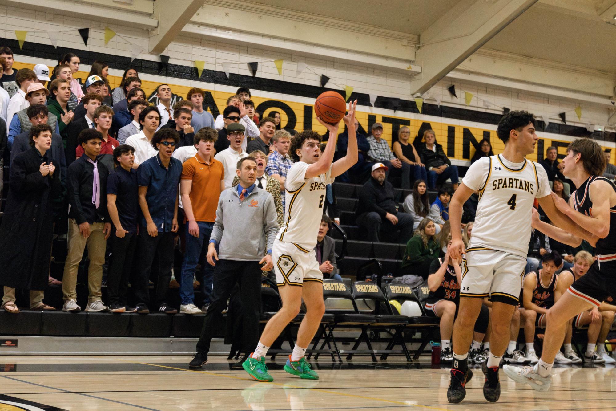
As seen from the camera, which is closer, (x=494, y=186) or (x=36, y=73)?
(x=494, y=186)

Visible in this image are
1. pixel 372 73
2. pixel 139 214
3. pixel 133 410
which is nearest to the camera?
pixel 133 410

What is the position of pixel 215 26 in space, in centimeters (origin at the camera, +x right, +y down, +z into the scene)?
(-177, -341, 1194)

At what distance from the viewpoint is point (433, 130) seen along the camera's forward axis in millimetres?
13914

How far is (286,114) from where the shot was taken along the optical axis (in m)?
12.8

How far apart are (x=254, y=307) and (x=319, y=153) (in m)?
1.53

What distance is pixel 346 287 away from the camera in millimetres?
7457

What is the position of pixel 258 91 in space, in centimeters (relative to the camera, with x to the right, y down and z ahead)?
(-100, -231, 1258)

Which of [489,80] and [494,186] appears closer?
[494,186]

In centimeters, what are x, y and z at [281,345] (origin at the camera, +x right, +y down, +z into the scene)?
(-30, 156, 697)

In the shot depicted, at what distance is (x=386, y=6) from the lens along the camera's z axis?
1256 centimetres

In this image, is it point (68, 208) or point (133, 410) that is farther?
point (68, 208)

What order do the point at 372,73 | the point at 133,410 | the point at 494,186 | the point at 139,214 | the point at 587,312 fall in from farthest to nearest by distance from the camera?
the point at 372,73 → the point at 587,312 → the point at 139,214 → the point at 494,186 → the point at 133,410

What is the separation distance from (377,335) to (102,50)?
7106mm

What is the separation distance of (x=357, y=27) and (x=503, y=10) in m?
3.00

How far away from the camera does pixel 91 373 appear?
15.2 feet

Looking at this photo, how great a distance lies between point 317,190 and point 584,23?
36.1ft

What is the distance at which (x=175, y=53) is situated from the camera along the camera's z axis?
11.8 m

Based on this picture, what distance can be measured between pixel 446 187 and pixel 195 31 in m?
5.46

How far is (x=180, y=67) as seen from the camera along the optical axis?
11.8 meters

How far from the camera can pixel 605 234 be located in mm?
4199

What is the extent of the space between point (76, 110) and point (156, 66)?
421 cm

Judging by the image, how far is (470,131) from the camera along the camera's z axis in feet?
48.8
